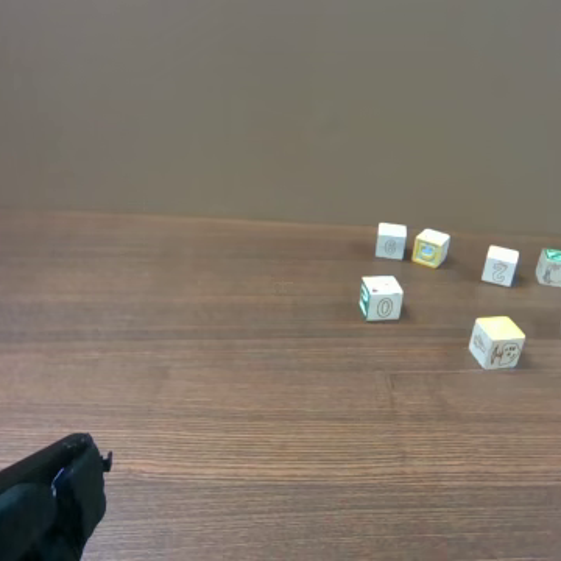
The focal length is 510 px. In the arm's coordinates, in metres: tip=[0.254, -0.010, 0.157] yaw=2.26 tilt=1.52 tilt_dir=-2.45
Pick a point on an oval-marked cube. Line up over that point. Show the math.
Oval-marked cube: at (497, 340)
Where the gripper would land: below the picture
Error right in the picture ≈ 0.129 m
Error up in the picture ≈ 0.254 m
Picture right, in the arm's axes = (cos(yaw), sin(yaw)) = (cos(2.26), sin(2.26)) = (-0.636, 0.772)
Picture up, in the arm's axes = (-sin(yaw), cos(yaw)) = (-0.772, -0.636)
Move = error right · picture right + error up · picture up = 0.129 · (-0.636, 0.772) + 0.254 · (-0.772, -0.636) = (-0.278, -0.062) m
Target = tip + move = (0.254, -0.010) + (-0.278, -0.062) = (-0.024, -0.072) m
Distance to move = √((-0.278)² + (-0.062)²) = 0.285 m
Lined up before the move (within 0.02 m)? 0.285 ≥ 0.02, so no
